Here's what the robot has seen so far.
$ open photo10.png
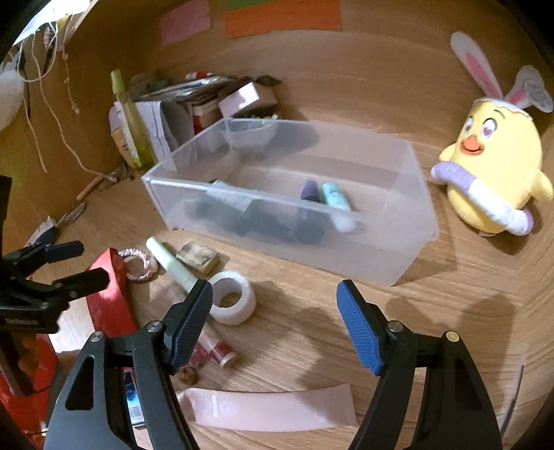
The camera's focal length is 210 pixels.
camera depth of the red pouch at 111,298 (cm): 15
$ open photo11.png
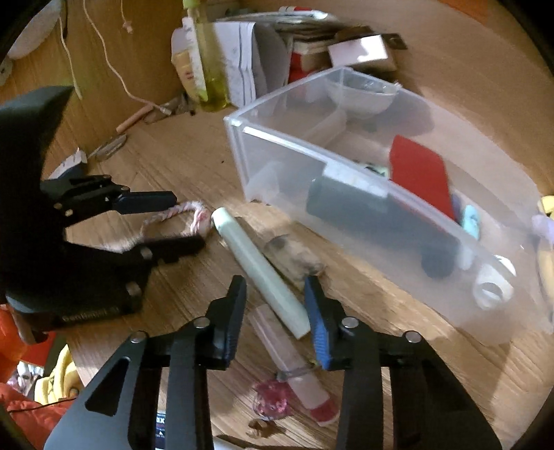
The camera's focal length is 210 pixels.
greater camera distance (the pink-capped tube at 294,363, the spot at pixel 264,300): spot at pixel 264,300
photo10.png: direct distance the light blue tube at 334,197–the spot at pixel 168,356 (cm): 21
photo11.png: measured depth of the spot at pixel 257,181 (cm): 15
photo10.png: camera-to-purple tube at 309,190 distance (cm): 22
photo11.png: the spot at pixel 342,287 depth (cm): 14
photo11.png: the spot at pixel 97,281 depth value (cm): 8
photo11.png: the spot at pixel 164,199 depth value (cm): 17
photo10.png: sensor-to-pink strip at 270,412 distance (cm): 10
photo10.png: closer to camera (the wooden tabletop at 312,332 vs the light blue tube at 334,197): wooden tabletop
